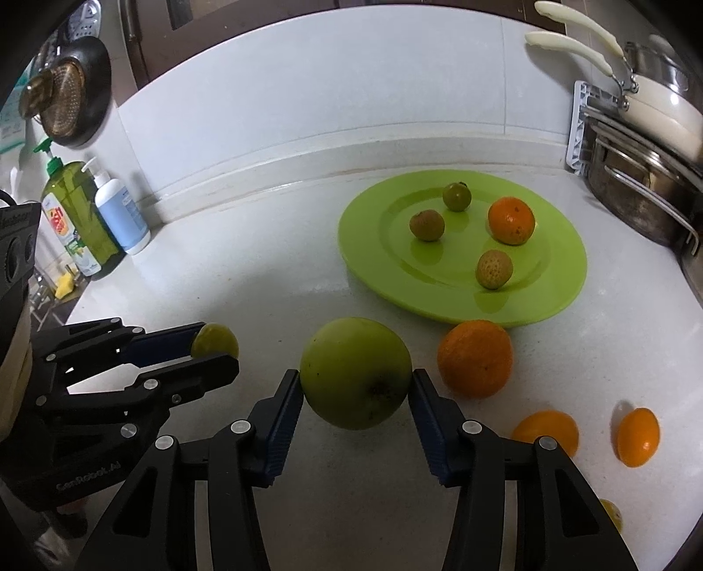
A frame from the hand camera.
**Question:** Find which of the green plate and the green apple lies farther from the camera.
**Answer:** the green plate

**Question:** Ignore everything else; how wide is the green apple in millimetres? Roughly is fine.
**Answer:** 46 mm

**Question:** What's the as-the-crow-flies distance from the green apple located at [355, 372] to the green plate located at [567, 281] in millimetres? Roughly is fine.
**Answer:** 169 mm

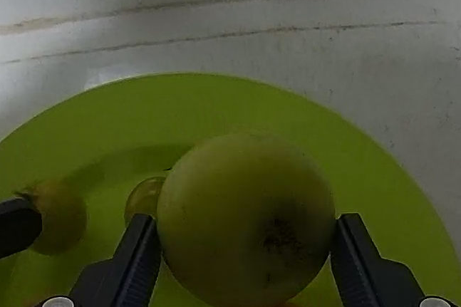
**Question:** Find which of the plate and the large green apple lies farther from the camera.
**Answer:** the plate

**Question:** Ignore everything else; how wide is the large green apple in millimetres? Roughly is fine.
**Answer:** 46 mm

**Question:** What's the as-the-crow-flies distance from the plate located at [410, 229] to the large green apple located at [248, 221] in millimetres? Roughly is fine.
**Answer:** 78 mm

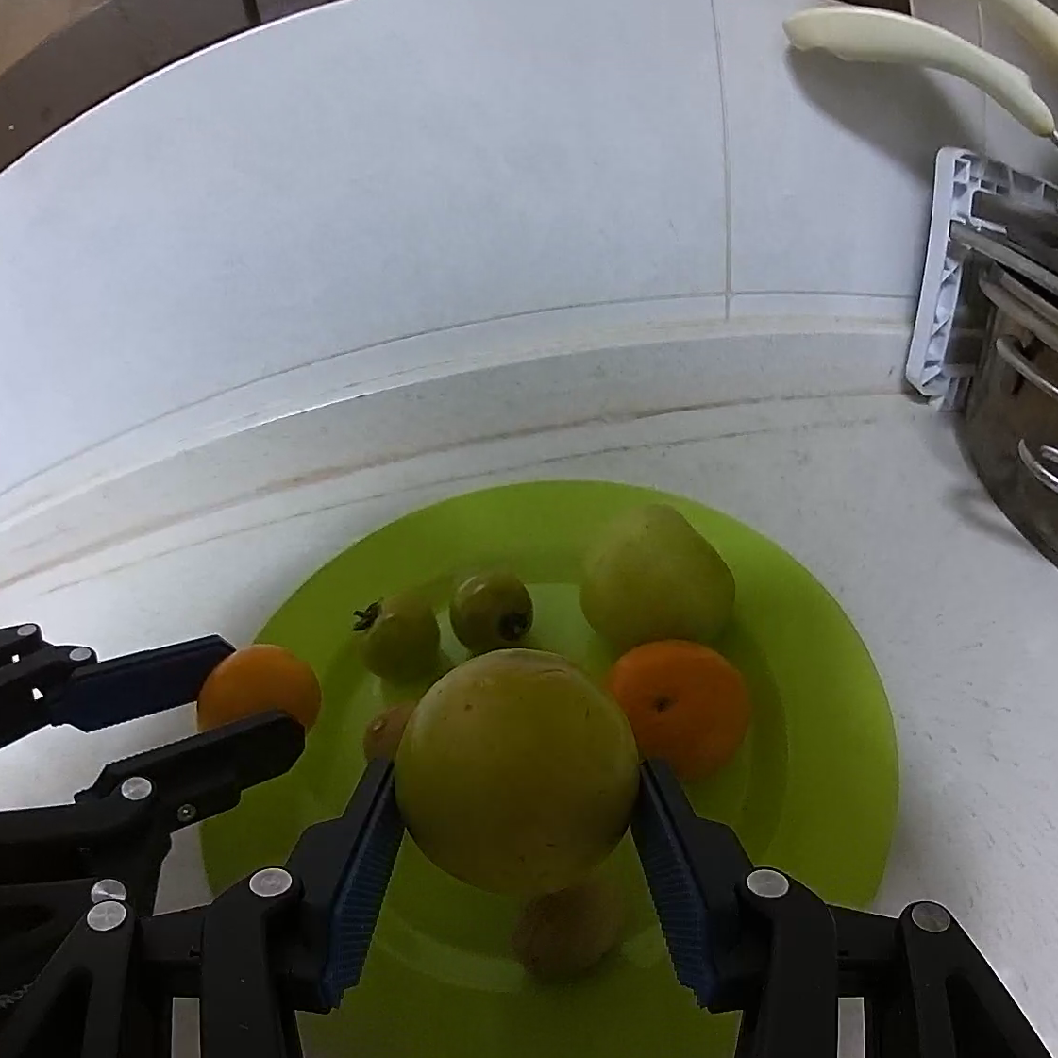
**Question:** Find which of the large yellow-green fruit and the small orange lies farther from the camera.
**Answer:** the small orange

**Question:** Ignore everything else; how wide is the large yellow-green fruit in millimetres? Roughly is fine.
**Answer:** 44 mm

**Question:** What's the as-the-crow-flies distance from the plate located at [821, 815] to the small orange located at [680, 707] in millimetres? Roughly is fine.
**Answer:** 54 mm

